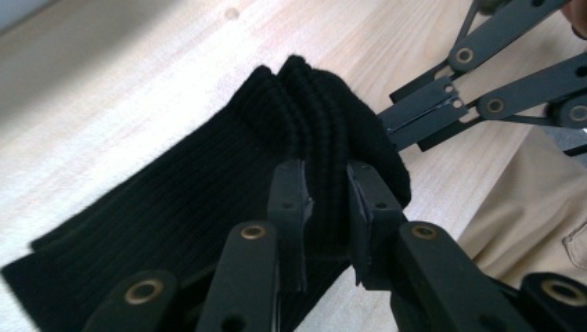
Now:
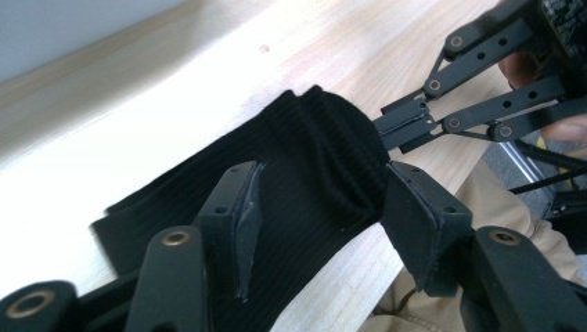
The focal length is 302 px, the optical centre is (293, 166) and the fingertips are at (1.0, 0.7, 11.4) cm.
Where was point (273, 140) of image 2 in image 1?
[248, 134]
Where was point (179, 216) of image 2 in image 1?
[140, 235]
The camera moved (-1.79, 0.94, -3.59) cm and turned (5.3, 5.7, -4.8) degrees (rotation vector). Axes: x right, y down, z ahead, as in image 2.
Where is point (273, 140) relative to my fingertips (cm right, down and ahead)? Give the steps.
Same point in image 1: (248, 134)
Lens distortion: small
With the camera's turn undone = (248, 134) rotated by (-5.3, -5.7, 4.8) degrees = (219, 157)
Disparity in x = 219 - 273 = -54 px
Pixels from centre = 219 - 293 = -74 px
Depth = (focal length · move right - pixels from centre · move ahead) / disparity = (302 · (-1.79) - (-74) · (-3.59)) / (-54) = (-540.58 - 265.66) / (-54) = -806.24 / (-54) = 14.9 cm
Right of the camera = (x - centre x) · depth / focal length = (273 - 293) · 14.9 / 302 = -1.0 cm
Down from the camera = (y - centre y) · depth / focal length = (140 - 166) · 14.9 / 302 = -1.3 cm
Offset = (right, down, depth) - fingertips = (-1.0, -1.3, 14.9) - (1.0, 0.7, 11.4) = (-2.0, -2.0, 3.5) cm
Is that point where the fingertips would close? no
